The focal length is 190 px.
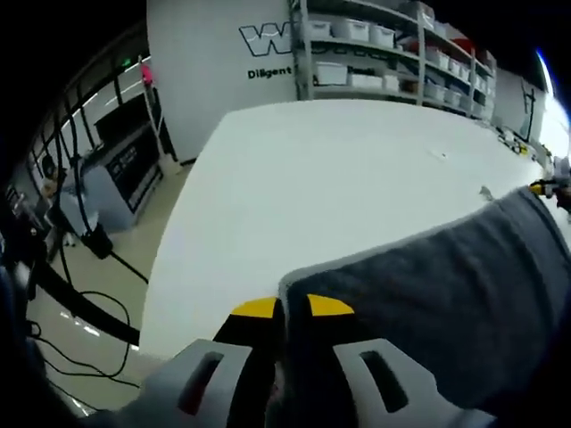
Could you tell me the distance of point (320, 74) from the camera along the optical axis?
65.13 inches

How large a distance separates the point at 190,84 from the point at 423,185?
8.063 ft

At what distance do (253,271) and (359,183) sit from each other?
161 millimetres

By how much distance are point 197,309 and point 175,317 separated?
23 millimetres

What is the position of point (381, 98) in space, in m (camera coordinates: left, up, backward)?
(-1.374, 1.702, -2.193)

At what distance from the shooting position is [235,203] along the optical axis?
0.212 m

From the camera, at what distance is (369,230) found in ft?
0.539

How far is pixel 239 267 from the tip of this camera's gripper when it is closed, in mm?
45

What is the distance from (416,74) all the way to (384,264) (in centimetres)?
358.0

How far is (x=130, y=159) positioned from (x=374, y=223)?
204.8cm

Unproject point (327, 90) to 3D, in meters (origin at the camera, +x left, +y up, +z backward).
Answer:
(-0.414, 1.301, -1.678)

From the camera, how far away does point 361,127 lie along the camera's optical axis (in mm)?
384

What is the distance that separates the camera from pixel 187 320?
0.113 meters

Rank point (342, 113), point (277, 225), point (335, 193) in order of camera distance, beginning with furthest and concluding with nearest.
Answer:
point (342, 113) > point (335, 193) > point (277, 225)

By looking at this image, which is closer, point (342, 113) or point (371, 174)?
point (371, 174)

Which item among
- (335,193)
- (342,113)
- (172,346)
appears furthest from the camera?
(342,113)

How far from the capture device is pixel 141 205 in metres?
1.438

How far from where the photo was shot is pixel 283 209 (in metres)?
0.197

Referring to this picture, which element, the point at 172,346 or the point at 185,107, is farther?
the point at 185,107

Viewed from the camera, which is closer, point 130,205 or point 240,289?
point 240,289

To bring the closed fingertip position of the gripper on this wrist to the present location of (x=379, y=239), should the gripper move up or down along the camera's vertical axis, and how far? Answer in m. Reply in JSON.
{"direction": "up", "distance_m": 0.027}

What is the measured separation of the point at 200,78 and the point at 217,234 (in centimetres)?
238.0

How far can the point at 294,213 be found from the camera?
19.0 centimetres

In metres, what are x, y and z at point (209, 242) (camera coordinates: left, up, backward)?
(0.077, -0.028, -0.172)

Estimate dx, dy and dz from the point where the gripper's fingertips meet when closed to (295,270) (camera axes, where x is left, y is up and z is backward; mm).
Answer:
(-8, 7, -15)

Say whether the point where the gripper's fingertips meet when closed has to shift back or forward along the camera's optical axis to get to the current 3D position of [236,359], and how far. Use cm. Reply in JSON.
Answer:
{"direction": "back", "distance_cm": 7.2}

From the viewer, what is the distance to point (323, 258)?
0.148 meters
